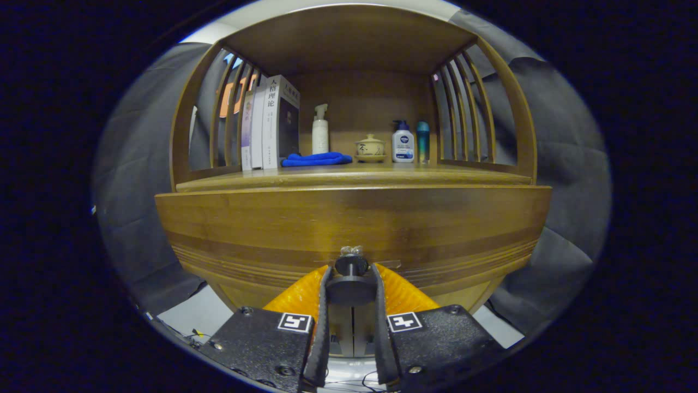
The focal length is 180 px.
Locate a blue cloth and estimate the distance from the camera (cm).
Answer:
(316, 159), 36.1 cm

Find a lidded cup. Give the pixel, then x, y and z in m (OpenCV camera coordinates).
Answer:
(370, 147), at (0.041, -0.146, 0.416)

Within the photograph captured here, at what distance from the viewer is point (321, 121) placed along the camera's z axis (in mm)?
425

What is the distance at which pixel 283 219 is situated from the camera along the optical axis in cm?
13.3

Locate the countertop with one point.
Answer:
[463,176]

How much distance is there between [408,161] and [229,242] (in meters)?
0.45

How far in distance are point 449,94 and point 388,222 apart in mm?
457

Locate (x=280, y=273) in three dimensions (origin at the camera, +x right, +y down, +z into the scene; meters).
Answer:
(-0.072, 0.084, 0.147)

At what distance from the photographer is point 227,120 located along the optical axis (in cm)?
27.0

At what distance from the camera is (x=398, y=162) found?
45.1 centimetres

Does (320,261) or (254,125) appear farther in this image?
(254,125)

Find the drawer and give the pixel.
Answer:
(349, 228)

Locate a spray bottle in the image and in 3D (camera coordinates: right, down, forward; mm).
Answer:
[320,131], at (-90, -208, 431)

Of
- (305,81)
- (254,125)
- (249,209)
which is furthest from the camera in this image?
(305,81)

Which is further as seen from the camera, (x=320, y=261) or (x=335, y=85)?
(x=335, y=85)

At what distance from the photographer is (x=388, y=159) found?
0.49 meters

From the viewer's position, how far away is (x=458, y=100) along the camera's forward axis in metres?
0.30

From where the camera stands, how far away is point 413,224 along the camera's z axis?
0.13m

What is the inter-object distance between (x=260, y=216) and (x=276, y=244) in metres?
0.03

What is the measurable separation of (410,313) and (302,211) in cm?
10.8

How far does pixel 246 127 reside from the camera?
0.32m

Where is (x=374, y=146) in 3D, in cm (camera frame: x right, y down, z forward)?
(5.2, -15.0, 41.5)
